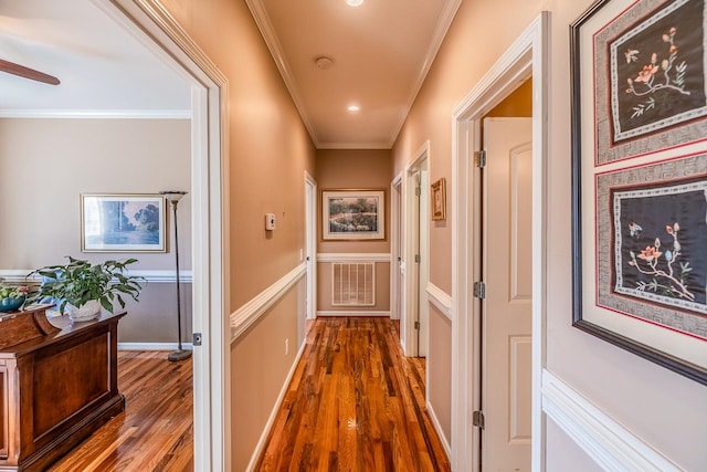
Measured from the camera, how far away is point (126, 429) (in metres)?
2.17

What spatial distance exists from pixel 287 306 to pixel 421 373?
1.43m

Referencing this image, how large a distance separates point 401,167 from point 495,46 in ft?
7.81

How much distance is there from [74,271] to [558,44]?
9.37ft

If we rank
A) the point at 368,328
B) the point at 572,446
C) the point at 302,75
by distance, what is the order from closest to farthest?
the point at 572,446 < the point at 302,75 < the point at 368,328

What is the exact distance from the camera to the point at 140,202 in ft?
11.6

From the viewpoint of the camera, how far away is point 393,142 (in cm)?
443

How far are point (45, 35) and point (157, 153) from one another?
1.55 metres

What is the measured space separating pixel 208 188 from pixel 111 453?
188 centimetres

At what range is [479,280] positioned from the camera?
1.62m

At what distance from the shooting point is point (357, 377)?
288 centimetres

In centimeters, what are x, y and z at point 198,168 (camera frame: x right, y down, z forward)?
(-65, -28, 132)

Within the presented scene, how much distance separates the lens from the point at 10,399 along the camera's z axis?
1.68 metres

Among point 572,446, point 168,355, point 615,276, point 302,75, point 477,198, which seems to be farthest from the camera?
point 168,355

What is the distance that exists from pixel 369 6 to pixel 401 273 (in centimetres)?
276

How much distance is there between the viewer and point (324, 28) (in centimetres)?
194

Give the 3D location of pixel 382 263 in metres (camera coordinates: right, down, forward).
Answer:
(0.45, 0.43, 4.84)

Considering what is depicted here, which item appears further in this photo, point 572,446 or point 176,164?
point 176,164

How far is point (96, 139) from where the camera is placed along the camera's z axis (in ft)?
11.5

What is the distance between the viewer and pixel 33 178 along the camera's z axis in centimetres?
344

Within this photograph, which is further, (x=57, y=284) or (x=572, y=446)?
(x=57, y=284)

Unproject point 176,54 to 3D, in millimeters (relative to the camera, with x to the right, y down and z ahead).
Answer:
(-600, -613, 1063)

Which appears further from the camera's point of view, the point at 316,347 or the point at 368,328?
the point at 368,328
